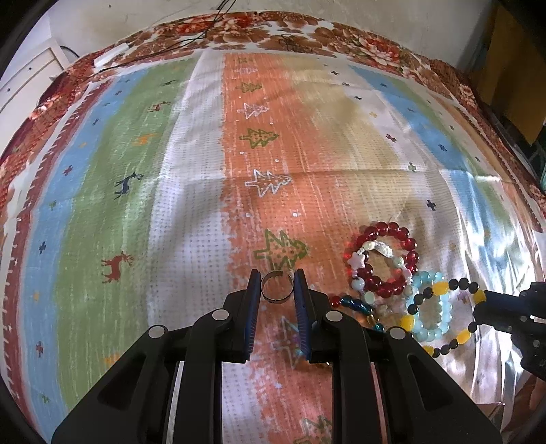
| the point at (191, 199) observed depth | 17.2 cm |
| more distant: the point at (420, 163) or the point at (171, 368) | the point at (420, 163) |
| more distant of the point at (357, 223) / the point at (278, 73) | the point at (278, 73) |
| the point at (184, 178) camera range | 18.2 cm |
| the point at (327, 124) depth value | 24.8 cm |
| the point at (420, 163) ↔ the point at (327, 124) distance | 14.6 cm |
